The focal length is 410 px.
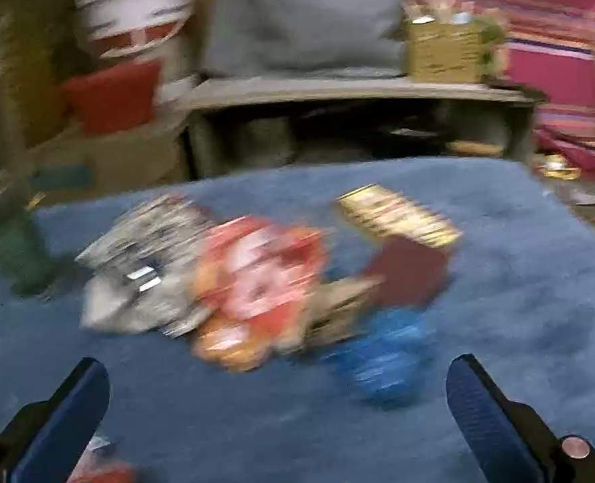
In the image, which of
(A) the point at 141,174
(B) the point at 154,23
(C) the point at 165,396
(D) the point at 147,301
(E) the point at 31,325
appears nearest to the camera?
(C) the point at 165,396

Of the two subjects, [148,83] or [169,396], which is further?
[148,83]

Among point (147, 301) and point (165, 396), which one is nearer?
point (165, 396)

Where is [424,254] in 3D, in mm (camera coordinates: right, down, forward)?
(101, 10, 321)

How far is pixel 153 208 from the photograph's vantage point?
0.335m

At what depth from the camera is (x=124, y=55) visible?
860 millimetres

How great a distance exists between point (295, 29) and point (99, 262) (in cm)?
70.7

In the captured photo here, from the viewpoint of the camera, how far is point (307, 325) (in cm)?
25.3

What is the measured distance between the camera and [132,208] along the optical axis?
46.3 centimetres

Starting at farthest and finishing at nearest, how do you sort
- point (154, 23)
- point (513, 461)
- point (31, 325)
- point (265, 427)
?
point (154, 23), point (31, 325), point (265, 427), point (513, 461)

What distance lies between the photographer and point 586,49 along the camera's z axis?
3.459ft

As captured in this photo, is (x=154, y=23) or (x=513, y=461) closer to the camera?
(x=513, y=461)

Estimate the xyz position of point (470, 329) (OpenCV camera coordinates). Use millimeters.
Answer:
(128, 65, 284)

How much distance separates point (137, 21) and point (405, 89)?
629 mm

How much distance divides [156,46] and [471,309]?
0.905 m

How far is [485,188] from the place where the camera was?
1.498ft

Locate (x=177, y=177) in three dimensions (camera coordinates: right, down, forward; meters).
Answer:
(-0.218, -0.118, 0.727)

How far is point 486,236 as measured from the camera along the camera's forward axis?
379 millimetres

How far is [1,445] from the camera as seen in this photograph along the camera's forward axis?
60 millimetres

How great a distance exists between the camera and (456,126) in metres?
0.932

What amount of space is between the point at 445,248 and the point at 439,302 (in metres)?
0.044

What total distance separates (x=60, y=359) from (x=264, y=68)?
818 mm

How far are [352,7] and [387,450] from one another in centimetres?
81.0
